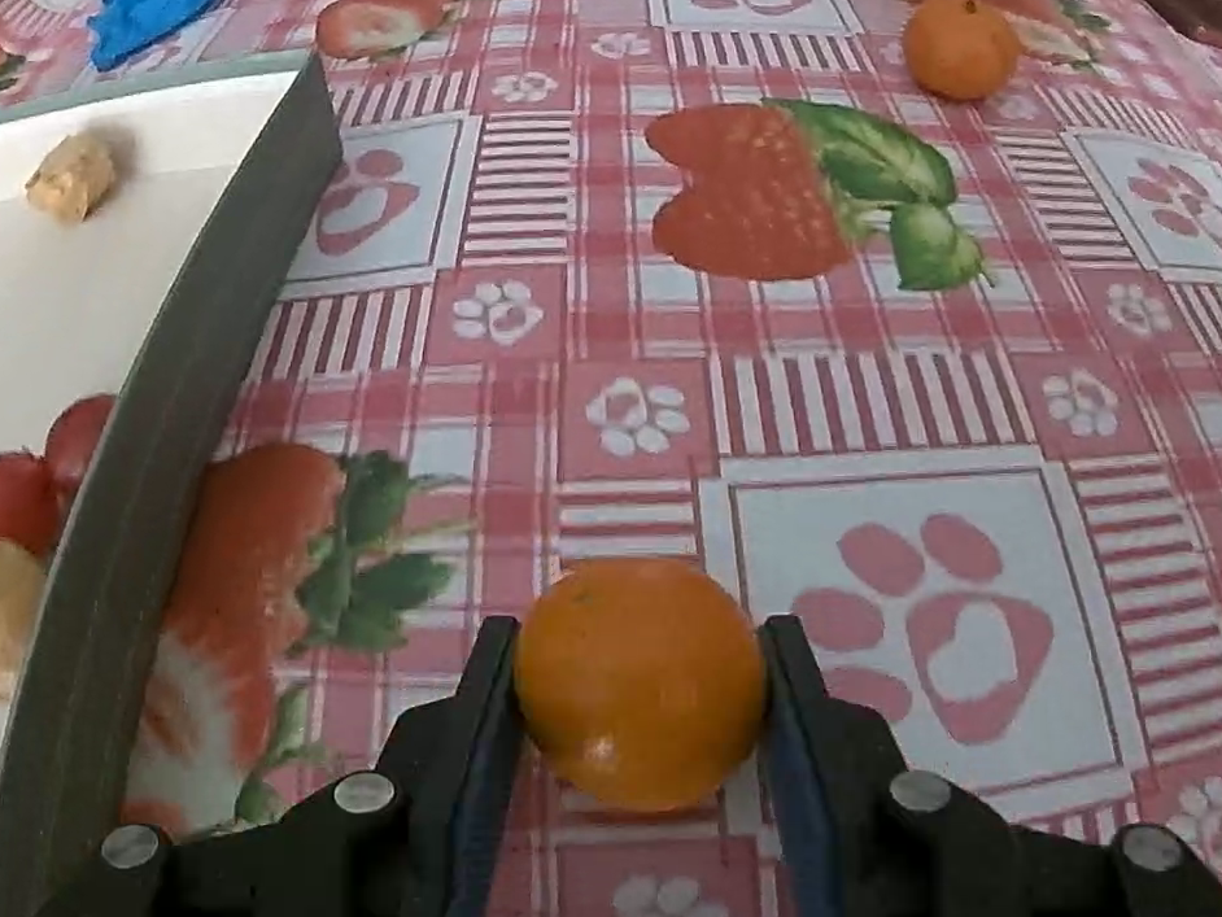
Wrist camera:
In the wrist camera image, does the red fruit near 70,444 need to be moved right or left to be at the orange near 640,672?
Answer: Right.
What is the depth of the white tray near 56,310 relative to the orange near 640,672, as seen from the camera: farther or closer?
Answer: Farther.
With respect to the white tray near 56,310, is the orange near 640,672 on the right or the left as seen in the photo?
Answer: Right.
